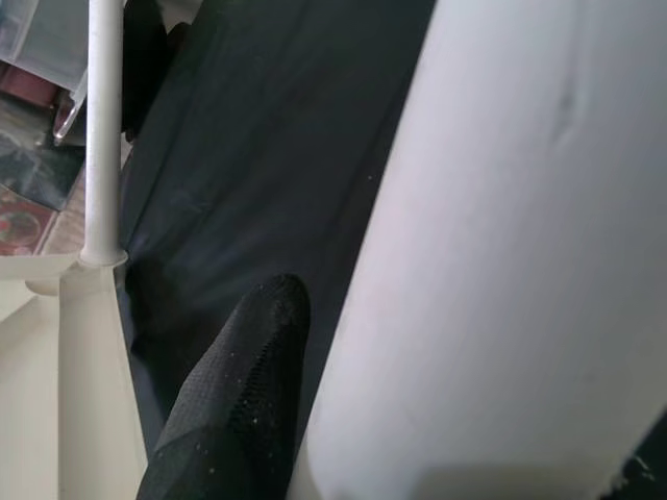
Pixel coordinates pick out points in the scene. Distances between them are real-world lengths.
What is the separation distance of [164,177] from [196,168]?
2.56 inches

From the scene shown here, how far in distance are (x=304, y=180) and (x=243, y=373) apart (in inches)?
7.15

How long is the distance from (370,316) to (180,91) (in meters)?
0.434

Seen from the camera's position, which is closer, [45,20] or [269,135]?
[269,135]

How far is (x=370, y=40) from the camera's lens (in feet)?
0.769

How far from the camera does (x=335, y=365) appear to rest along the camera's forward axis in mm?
62

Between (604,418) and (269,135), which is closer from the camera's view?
(604,418)

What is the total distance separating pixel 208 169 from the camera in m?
0.332

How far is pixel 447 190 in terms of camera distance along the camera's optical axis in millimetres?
61

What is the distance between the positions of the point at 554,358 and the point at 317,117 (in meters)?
0.211

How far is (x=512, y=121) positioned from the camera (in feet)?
0.190

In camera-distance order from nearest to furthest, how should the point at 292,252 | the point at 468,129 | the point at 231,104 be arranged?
the point at 468,129 → the point at 292,252 → the point at 231,104

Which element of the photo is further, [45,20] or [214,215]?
[45,20]

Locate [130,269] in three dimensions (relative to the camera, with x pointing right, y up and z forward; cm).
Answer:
(-18.9, -2.0, 39.0)

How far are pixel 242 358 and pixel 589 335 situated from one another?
51 millimetres

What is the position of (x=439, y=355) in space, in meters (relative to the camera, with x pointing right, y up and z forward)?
(0.015, -0.016, 0.062)

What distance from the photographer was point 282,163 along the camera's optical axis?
10.19 inches

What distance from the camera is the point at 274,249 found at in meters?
0.238

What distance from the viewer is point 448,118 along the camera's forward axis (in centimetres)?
6.2

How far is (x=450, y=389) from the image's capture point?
0.062m

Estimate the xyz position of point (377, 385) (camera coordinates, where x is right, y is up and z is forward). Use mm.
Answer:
(6, -21, 64)

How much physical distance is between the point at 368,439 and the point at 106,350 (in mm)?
255

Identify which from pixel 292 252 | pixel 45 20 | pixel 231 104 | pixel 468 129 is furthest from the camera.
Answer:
pixel 45 20
